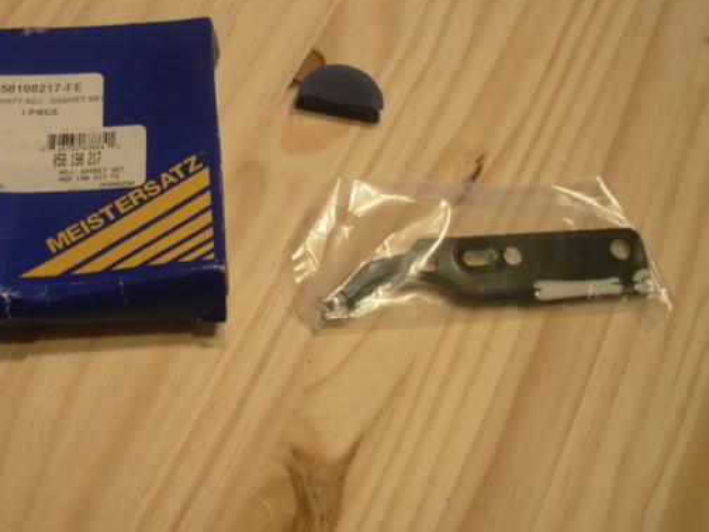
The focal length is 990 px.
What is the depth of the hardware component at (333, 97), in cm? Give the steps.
Opposite edges: (298, 85), (384, 103)
Physical size ≈ 3.6 cm
Size in the image = sqrt((384 - 298)^2 + (103 - 85)^2) = 88 px
Distance from the camera = focal length * physical size / size in the image = 990 * 3.6 / 88 = 40.5 cm
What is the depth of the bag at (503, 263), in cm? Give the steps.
Opposite edges: (289, 258), (639, 234)
Physical size ≈ 13.0 cm
Size in the image = sqrt((639 - 289)^2 + (258 - 234)^2) = 351 px
Distance from the camera = focal length * physical size / size in the image = 990 * 13.0 / 351 = 36.7 cm
